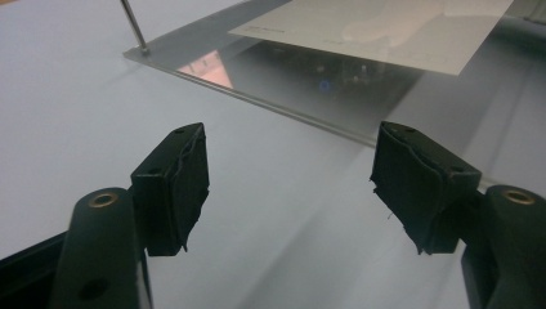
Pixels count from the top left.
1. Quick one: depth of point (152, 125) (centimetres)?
Maybe 20.2 centimetres.
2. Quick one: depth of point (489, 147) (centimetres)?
Close to 21.8 centimetres.
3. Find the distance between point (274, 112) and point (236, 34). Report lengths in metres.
0.110 metres or so.
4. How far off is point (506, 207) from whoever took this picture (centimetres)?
It's about 6.6 centimetres away.
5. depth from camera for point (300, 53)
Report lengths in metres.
The depth is 0.273 metres.
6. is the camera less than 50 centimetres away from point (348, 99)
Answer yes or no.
yes
